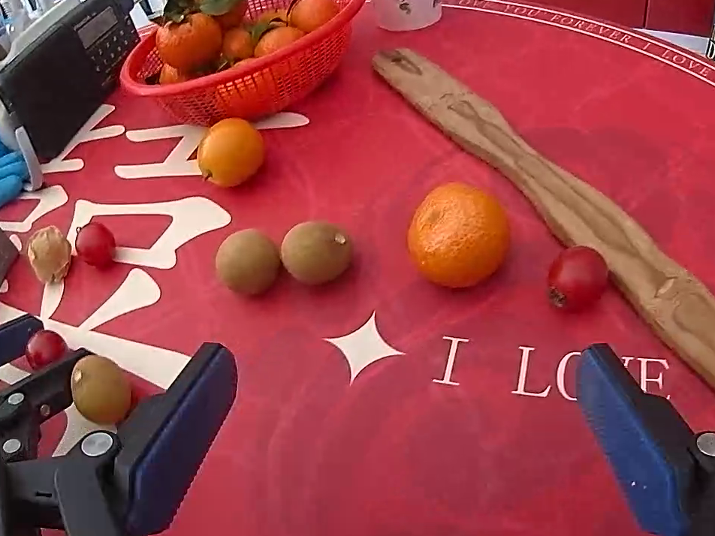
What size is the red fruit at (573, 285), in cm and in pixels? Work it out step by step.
Actual size ≈ 2.3 cm
Edge pixels: (563, 309), (591, 247)
Apparent size = √((591 − 563)² + (309 − 247)²) = 68 px
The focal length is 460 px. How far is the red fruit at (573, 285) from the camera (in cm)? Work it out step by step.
Distance = focal length × actual size ÷ apparent size = 460 × 2.3 ÷ 68 = 15.6 cm
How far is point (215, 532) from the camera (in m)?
0.118
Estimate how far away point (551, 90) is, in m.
0.249
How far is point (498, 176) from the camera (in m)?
0.208
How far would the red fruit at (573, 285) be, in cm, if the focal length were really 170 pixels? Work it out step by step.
Distance = focal length × actual size ÷ apparent size = 170 × 2.3 ÷ 68 = 5.7 cm
